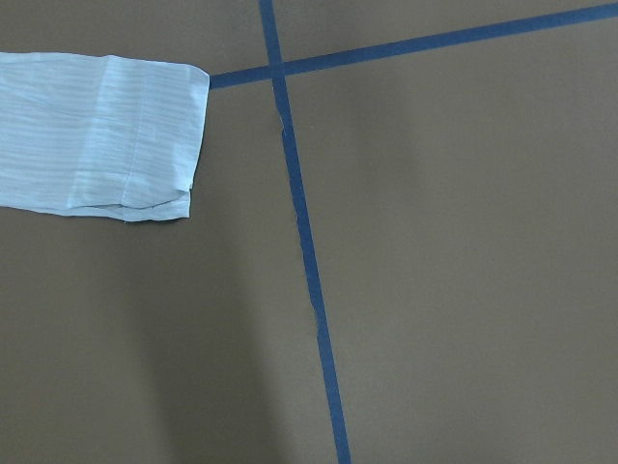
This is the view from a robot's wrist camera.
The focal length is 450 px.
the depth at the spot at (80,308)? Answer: 0.348 metres.
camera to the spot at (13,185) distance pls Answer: 0.344 metres.
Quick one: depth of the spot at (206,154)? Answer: 0.344 metres.
